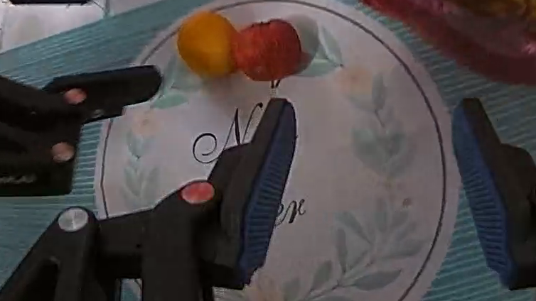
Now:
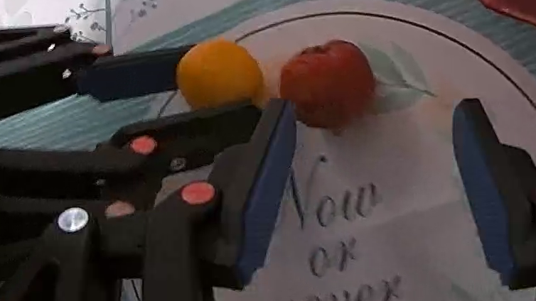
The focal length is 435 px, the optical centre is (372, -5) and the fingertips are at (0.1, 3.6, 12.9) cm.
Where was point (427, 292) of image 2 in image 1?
[323, 213]
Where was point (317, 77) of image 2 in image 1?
[259, 45]
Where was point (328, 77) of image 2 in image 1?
[267, 46]
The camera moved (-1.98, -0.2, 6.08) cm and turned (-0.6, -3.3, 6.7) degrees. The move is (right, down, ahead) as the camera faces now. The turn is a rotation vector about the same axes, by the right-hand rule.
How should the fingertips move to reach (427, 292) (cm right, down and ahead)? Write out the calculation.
Match in image 1: (323, 213)
Lens distortion: too large to triangulate
Depth by eye: about 12.6 cm
Right of the camera: about 1.9 cm
Down from the camera: about 10.4 cm
From the fingertips = (right, down, depth) - fingertips = (1.9, 10.4, 12.6) - (0.1, 3.6, 12.9) = (1.8, 6.8, -0.3) cm
Between the fingers? no
